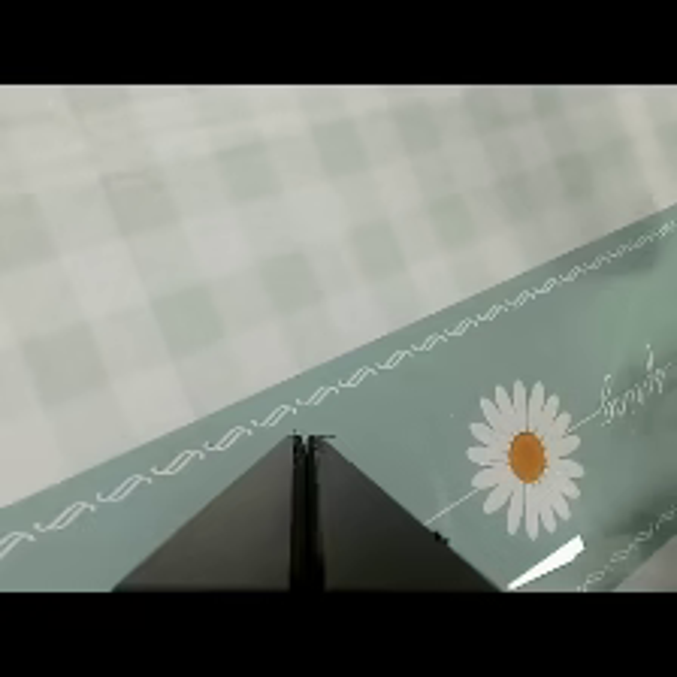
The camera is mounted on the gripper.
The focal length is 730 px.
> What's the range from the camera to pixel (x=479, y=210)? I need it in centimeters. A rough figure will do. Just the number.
57
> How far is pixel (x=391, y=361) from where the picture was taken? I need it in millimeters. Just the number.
511
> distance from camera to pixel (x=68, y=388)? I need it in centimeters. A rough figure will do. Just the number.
40
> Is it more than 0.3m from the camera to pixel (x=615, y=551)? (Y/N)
Y.
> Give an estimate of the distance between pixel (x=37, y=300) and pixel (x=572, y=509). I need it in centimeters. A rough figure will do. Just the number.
42
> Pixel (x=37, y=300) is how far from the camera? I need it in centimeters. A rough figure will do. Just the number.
40
